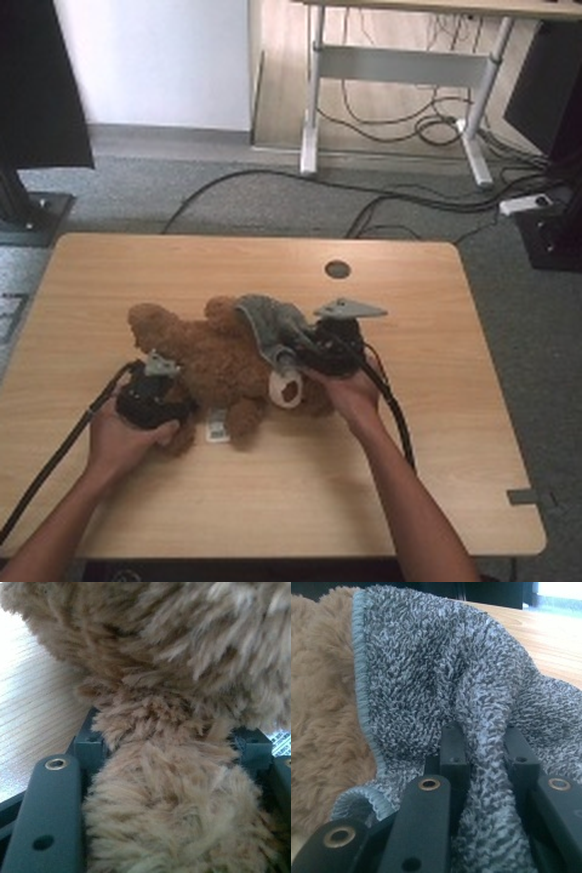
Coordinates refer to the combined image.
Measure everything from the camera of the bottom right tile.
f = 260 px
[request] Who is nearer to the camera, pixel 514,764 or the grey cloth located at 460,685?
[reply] pixel 514,764
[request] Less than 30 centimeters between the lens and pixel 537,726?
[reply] yep
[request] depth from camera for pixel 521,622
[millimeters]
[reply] about 384 millimeters
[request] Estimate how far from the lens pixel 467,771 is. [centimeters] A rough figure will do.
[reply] about 8 centimeters
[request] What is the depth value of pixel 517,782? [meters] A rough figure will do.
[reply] about 0.07 meters
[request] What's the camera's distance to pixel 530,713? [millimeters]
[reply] about 112 millimeters
